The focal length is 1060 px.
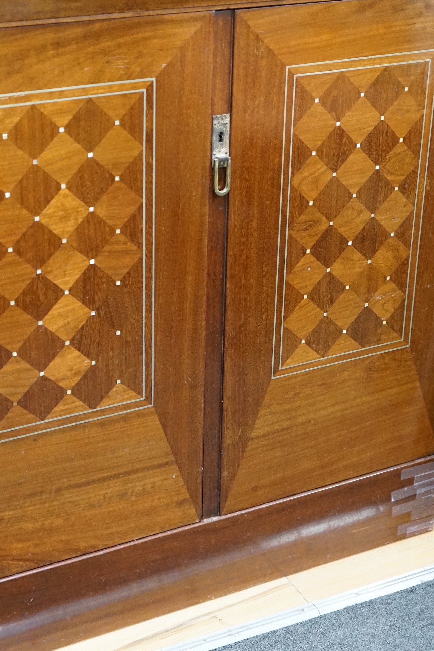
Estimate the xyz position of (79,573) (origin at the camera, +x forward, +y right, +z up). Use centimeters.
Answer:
(205, -26, -47)

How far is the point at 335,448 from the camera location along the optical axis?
2.25 m

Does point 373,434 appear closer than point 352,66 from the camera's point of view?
No

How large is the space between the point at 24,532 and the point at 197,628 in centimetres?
43

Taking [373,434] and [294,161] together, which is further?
[373,434]

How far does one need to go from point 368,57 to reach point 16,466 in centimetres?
98

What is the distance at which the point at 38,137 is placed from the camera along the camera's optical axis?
1.69m

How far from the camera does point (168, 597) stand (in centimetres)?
218

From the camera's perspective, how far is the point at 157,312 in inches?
76.2

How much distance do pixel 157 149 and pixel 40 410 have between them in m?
0.50

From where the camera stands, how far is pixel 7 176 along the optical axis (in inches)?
66.3

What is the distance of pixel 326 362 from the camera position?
2.15m

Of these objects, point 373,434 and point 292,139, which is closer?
point 292,139

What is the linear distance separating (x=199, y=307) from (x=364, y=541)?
74 cm

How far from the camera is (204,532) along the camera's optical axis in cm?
216

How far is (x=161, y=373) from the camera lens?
6.51 feet

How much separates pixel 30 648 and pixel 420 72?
1324 mm

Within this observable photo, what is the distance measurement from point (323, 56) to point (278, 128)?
0.50ft

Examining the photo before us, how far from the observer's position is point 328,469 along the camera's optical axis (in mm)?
2262

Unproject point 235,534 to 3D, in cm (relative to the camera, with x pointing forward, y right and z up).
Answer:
(220, 4, -43)

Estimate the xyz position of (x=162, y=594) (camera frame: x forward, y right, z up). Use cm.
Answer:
(217, -11, -54)
